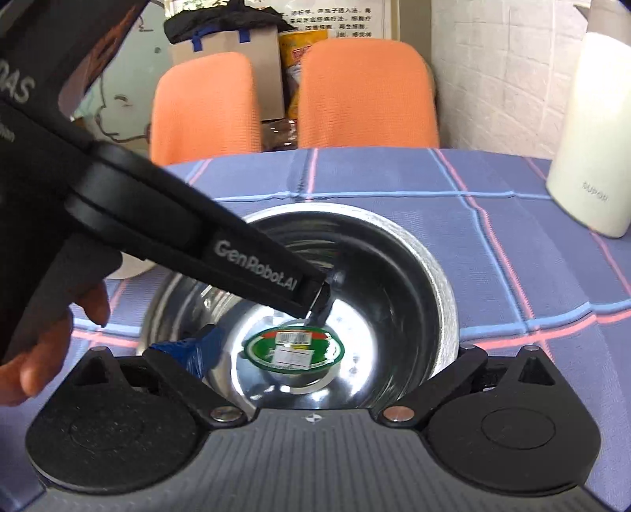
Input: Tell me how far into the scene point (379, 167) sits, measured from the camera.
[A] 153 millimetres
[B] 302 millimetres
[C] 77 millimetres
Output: [B] 302 millimetres
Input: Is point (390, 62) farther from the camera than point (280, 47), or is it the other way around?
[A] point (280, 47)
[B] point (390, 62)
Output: [A] point (280, 47)
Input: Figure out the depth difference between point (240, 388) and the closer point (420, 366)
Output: 21 millimetres
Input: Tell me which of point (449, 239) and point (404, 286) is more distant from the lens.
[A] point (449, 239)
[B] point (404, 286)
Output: [A] point (449, 239)
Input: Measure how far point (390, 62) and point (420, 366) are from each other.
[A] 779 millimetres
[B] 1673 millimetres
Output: [A] 779 millimetres
